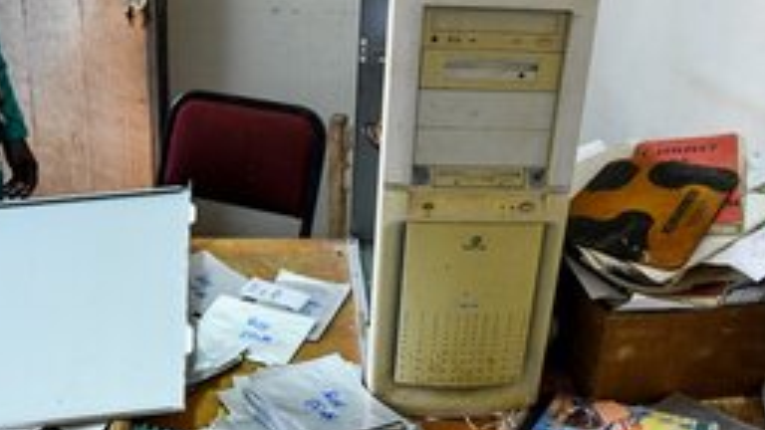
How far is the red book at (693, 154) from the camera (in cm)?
104.2
